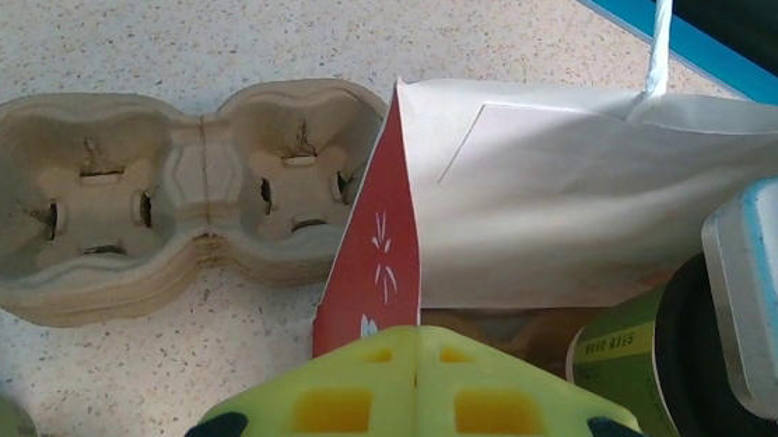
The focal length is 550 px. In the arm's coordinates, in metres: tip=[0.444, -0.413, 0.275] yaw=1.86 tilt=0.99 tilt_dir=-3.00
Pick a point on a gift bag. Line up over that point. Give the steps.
Gift bag: at (510, 195)
Spot straight below the gripper: (318, 422)
Gap right in the image ≈ 0.046 m
Gap up in the image ≈ 0.063 m
Image right, in the arm's axes = (cos(yaw), sin(yaw)) = (cos(1.86), sin(1.86)) = (-0.285, 0.958)
Image up, in the arm's axes = (-sin(yaw), cos(yaw)) = (-0.958, -0.285)
Move = gap right · image right + gap up · image up = 0.046 · (-0.285, 0.958) + 0.063 · (-0.958, -0.285) = (-0.073, 0.026) m
Goal = tip + move = (0.444, -0.413) + (-0.073, 0.026) = (0.371, -0.387) m
Length of the move = √((-0.073)² + 0.026²) = 0.077 m
Lined up before the move (within 0.02 m)? 0.077 ≥ 0.02, so no
